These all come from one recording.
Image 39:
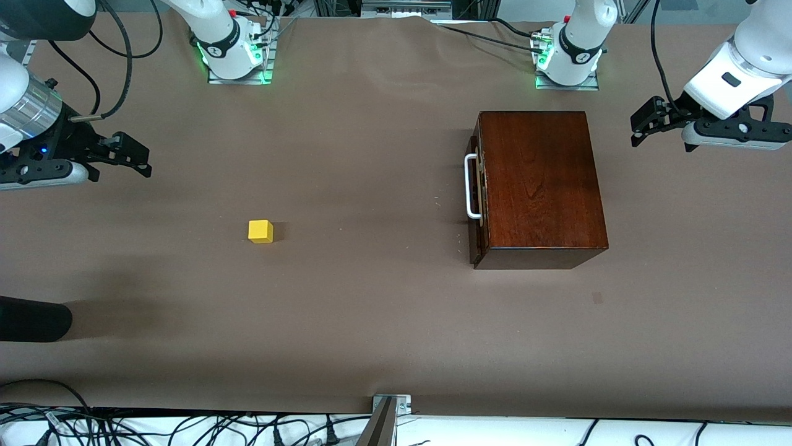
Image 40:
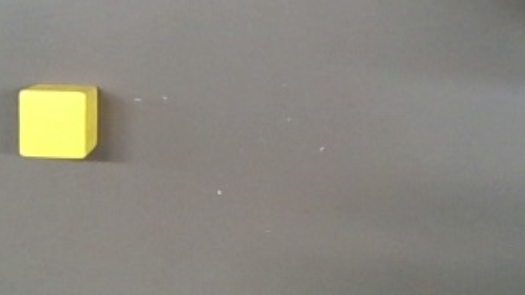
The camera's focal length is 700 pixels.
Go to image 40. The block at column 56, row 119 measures 0.059m across.
